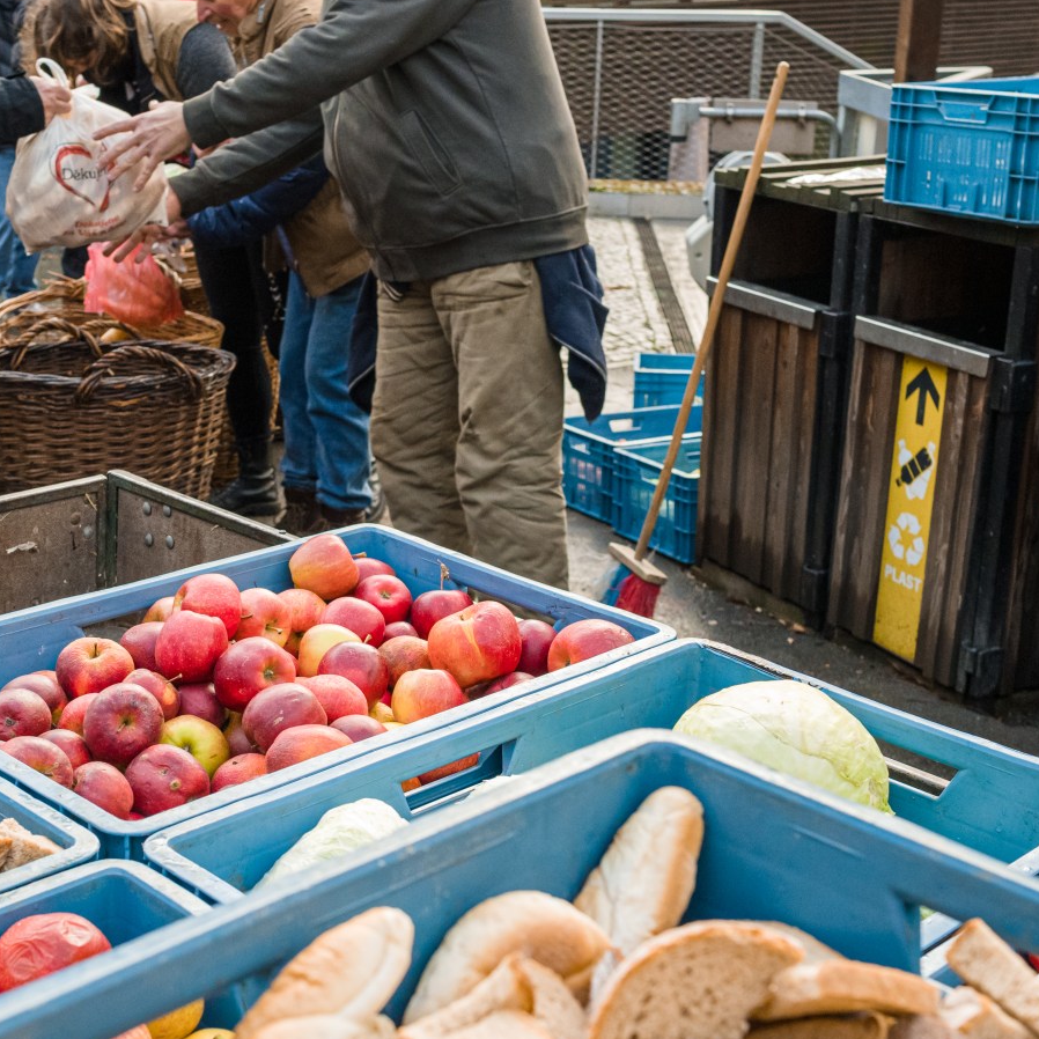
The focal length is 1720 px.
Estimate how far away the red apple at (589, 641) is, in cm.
283.2
